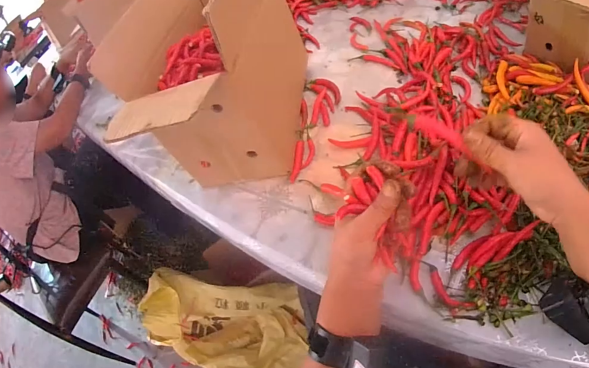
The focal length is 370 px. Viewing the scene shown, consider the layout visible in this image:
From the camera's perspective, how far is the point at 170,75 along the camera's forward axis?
0.468 meters

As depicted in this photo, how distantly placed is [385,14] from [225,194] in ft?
1.605

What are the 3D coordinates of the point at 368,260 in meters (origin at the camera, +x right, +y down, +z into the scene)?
(0.066, 0.072, 0.329)

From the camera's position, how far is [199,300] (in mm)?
972

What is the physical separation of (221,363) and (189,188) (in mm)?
680

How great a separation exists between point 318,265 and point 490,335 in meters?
0.205

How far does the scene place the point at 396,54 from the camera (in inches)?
22.93

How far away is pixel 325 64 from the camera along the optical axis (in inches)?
24.93

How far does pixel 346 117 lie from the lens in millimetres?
537

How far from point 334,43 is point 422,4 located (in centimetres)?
21.7

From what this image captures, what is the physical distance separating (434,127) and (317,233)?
20.0 cm

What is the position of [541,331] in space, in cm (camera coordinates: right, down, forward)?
(22.8, 15.6, 27.7)

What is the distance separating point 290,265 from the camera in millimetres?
438

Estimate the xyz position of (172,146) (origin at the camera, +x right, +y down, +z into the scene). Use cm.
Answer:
(-16.5, -4.6, 46.9)

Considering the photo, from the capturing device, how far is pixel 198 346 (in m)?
1.075

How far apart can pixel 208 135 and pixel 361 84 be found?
268 mm

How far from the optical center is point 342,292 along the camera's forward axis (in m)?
0.333

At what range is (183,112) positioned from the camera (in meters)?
0.325
